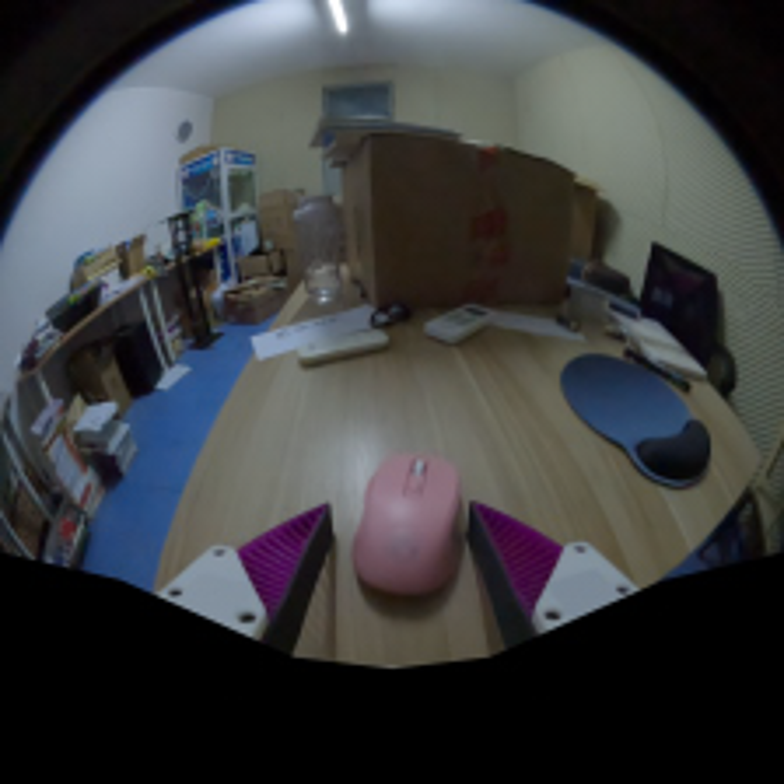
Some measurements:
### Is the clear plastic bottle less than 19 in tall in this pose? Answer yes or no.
yes

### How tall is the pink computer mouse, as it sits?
1.5 in

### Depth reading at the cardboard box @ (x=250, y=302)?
92.9 in

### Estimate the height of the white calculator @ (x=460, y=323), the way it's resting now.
0.8 in

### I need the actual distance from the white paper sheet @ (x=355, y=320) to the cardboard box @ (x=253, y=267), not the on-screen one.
113.7 in

